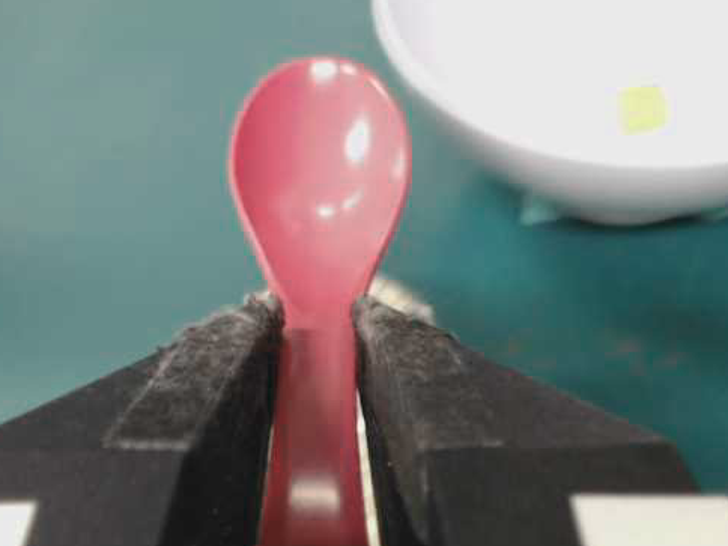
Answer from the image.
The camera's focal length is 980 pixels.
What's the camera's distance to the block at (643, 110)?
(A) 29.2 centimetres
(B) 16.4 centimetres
A
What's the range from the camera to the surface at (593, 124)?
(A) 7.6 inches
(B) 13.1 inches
B
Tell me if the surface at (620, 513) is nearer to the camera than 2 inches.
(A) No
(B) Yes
A
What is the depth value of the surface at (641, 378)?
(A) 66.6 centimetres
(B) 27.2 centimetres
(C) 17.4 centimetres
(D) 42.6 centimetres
B
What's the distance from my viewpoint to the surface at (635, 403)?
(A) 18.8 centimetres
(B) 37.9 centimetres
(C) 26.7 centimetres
C
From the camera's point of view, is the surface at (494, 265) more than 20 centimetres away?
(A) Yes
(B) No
A
